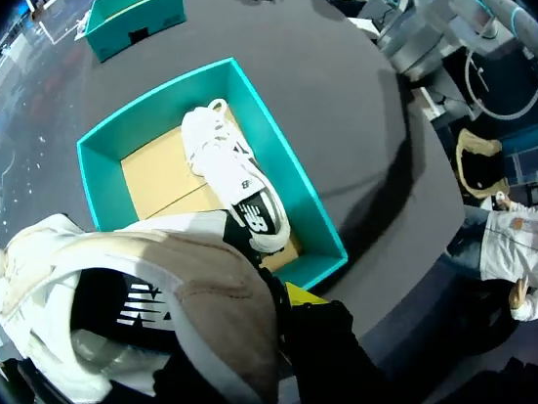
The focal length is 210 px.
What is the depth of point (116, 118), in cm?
23.2
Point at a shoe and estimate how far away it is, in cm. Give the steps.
Position in the image: (220, 156)
Opposite edges: (215, 192), (258, 167)
Span in the image = sqrt((258 - 215)^2 + (192 - 167)^2) = 50 px
Real span ≈ 7.3 cm
Depth = focal length * real span / span in the image = 210 * 7.3 / 50 = 30.7 cm
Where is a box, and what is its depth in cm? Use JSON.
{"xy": [150, 116], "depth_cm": 29.1}
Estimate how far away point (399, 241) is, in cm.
46.4
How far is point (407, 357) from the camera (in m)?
1.31
